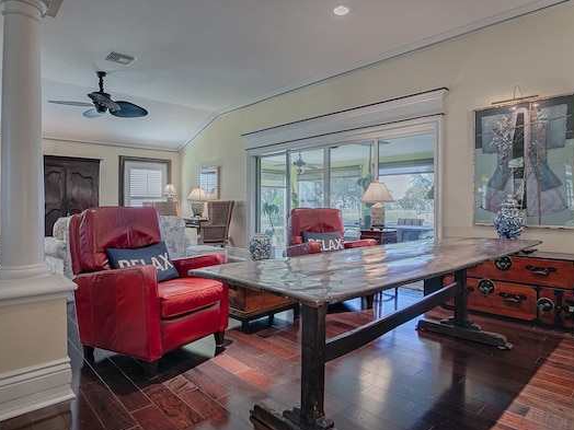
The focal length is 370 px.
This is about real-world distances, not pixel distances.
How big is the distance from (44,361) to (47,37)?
4.03m

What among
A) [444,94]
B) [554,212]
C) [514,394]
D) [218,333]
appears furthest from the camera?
[444,94]

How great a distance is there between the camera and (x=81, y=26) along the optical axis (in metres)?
4.18

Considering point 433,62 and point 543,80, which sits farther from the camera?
point 433,62

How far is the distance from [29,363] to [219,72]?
4.51 m

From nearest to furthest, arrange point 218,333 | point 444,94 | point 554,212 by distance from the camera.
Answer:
1. point 218,333
2. point 554,212
3. point 444,94

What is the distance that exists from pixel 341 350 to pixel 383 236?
294 cm

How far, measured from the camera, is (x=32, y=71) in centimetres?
229

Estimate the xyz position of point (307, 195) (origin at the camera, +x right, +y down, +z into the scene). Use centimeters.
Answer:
(35, -34, 621)

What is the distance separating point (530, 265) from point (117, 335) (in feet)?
11.0

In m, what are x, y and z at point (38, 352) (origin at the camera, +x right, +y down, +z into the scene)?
(-1.40, 0.78, 2.19)

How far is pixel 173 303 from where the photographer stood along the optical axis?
248 cm

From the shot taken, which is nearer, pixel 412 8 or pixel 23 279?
pixel 23 279

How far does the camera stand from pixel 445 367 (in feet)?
8.07

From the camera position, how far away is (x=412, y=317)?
89.1 inches

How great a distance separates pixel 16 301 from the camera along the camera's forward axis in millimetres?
2122

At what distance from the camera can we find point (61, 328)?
228 centimetres

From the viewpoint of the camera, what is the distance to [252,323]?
11.5 ft

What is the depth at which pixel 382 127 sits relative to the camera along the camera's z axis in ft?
15.7

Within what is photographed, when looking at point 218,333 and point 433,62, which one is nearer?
point 218,333

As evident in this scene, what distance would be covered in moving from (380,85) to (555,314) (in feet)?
10.9

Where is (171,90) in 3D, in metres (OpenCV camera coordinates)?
(-1.98, -2.16, 6.47)

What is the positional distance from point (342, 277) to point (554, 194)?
9.77 feet
